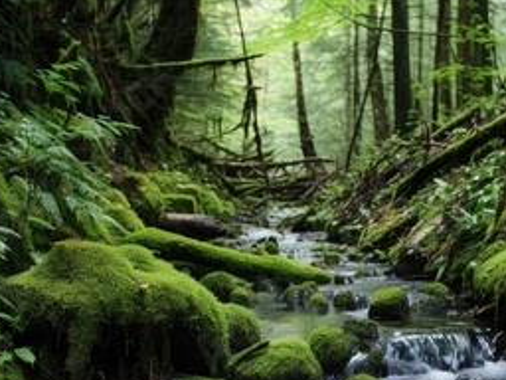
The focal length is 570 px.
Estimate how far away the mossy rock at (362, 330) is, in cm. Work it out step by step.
Opposite edges: (342, 327), (378, 331)
Real size ≈ 33.1 cm
Size in the image = √((378 − 342)² + (331 − 327)²) = 36 px
Distance from the camera = focal length × real size ÷ size in the image = 570 × 33.1 ÷ 36 = 524.1 cm
